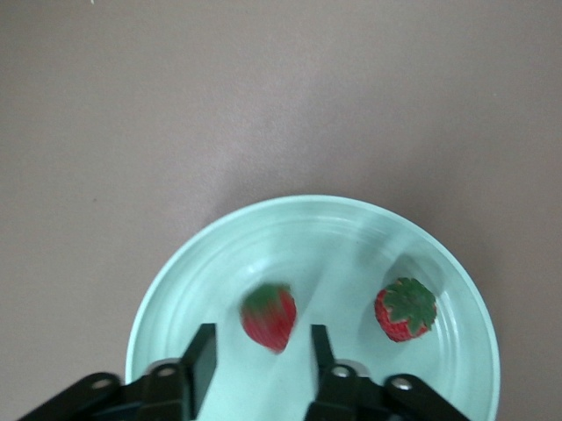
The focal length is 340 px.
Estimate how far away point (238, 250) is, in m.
0.193
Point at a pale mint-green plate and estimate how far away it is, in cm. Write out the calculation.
Location: (338, 249)
Endpoints: (140, 308), (486, 308)
Apparent size = 486 − 140 = 346 px
Actual size ≈ 18.1 cm
Distance from the camera = focal length × actual size / apparent size = 340 × 18.1 / 346 = 17.8 cm
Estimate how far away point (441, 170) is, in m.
0.198
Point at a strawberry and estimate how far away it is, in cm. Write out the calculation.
Location: (405, 306)
Endpoints: (381, 326), (430, 292)
Apparent size = √((430 − 381)² + (326 − 292)²) = 60 px
Actual size ≈ 3.2 cm
Distance from the camera = focal length × actual size / apparent size = 340 × 3.2 / 60 = 18.1 cm
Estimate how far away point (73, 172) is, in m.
0.202
